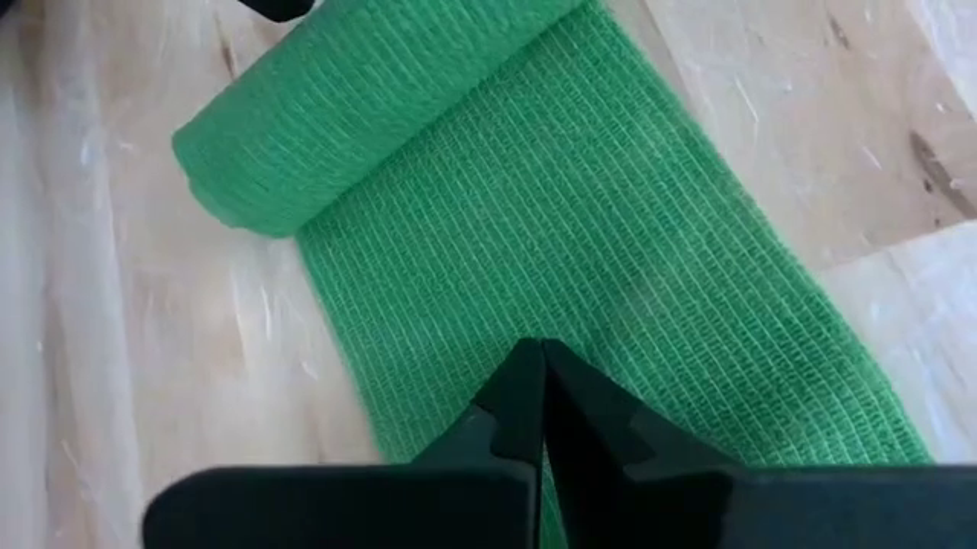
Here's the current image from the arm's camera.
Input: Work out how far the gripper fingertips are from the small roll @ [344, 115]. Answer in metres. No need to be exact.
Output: 0.07 metres.
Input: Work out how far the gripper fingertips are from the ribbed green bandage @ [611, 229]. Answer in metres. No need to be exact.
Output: 0.03 metres.
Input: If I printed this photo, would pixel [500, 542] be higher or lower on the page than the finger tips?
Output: Lower.
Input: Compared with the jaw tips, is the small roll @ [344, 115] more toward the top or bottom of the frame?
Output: Top.
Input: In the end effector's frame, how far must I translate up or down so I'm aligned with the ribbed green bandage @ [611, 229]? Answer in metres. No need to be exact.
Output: 0.03 metres up.
